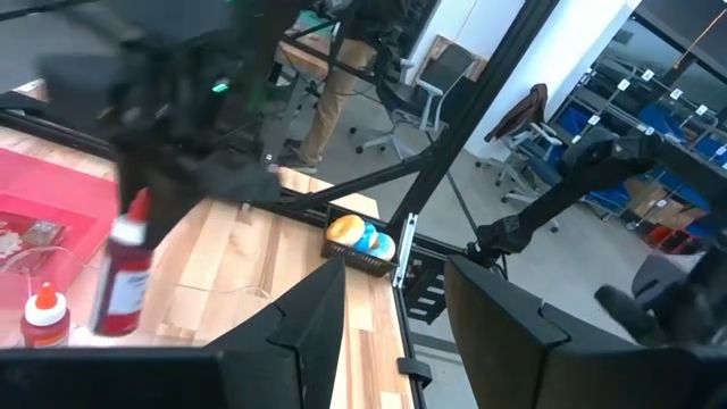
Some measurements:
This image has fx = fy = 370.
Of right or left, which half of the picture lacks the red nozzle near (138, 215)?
right
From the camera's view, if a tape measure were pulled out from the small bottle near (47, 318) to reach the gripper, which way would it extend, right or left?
right
